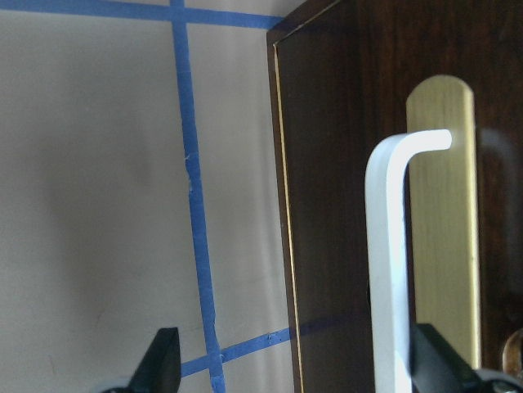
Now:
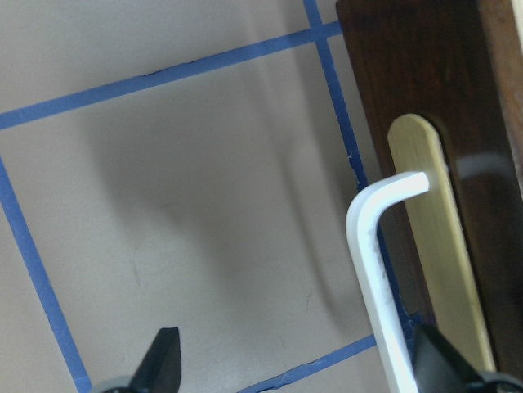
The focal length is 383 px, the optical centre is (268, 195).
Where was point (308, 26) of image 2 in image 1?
[167, 4]
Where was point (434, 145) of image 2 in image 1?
moved
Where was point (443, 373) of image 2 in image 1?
on the gripper
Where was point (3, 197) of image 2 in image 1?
out of view
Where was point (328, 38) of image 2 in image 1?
[188, 24]
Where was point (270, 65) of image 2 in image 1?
[111, 28]
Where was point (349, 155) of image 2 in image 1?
[186, 156]
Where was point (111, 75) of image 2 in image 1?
out of view
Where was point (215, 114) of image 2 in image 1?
[24, 62]
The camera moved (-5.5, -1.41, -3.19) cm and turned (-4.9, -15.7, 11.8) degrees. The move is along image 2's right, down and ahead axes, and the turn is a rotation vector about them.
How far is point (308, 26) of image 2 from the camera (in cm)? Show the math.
Match in image 1: (167, 4)
Lens distortion: small
With the camera's turn undone = (167, 4) rotated by (4.9, 15.7, -11.8) degrees = (232, -14)
Shift in x = 232 - 308 = -76 px
Pixels from centre = 232 - 268 = -36 px
Depth = (focal length * move right - pixels from centre * move ahead) / shift = (383 * (-5.5) - (-36) * (-3.19)) / (-76) = (-2106.5 - 114.84) / (-76) = -2221.34 / (-76) = 29.2 cm
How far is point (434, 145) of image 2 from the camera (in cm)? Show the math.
Match in image 1: it moved, so can't triangulate
Estimated depth: about 17.8 cm
